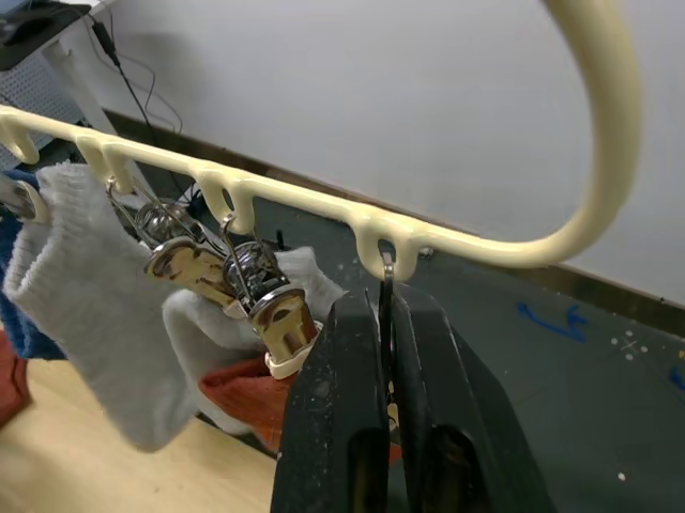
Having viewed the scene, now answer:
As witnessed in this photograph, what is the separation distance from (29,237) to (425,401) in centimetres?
18.1

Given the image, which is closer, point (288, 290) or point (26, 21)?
point (288, 290)

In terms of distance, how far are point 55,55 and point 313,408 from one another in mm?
1115

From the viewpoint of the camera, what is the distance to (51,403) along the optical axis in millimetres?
357

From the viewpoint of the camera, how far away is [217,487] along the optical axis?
30.9cm

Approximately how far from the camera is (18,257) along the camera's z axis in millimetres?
171

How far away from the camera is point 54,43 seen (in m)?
0.866

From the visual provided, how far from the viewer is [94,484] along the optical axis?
0.314 m

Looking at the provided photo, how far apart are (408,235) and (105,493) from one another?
0.343 m

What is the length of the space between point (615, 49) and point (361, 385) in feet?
0.232

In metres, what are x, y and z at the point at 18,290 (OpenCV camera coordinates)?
(-0.133, 0.016, 0.169)

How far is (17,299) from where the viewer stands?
6.67 inches

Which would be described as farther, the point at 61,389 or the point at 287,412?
the point at 61,389

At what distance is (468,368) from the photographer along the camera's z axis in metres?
0.068

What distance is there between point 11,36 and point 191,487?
963mm

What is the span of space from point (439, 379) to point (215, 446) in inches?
12.48

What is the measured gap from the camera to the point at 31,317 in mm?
178

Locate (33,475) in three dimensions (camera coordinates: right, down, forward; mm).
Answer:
(-241, 174, 320)

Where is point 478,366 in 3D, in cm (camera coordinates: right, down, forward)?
(2.3, 1.9, 6.9)

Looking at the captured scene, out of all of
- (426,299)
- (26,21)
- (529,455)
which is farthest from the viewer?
(26,21)

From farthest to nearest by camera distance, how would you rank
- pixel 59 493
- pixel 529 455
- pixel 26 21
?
1. pixel 26 21
2. pixel 59 493
3. pixel 529 455

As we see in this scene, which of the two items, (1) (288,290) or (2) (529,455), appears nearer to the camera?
(2) (529,455)

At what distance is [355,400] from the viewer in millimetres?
62
